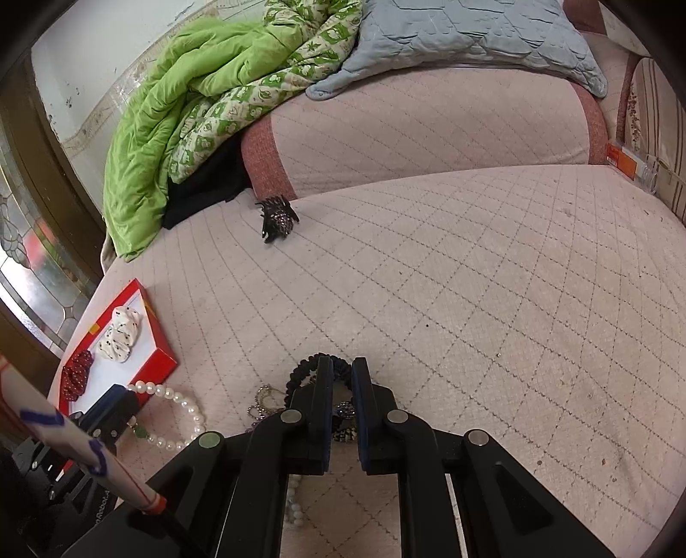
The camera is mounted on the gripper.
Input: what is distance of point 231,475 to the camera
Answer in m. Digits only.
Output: 0.060
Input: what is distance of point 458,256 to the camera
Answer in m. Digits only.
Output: 0.241
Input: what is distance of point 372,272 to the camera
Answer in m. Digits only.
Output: 0.260
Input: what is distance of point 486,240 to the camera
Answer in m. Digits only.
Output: 0.244
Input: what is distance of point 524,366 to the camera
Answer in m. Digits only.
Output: 0.154
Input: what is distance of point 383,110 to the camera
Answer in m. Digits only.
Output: 0.353
